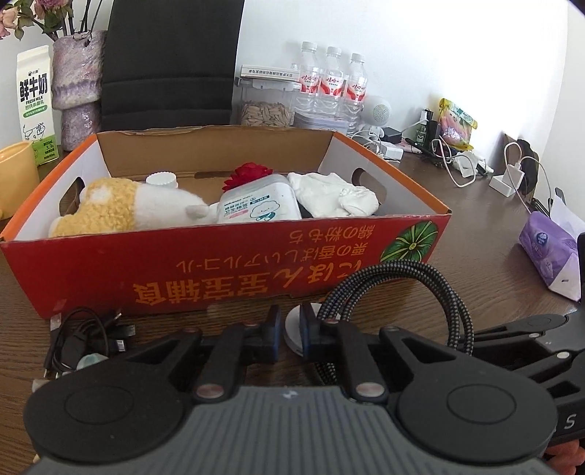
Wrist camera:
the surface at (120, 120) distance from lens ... 0.40m
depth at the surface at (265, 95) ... 0.46m
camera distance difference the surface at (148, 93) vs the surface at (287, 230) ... 0.24m
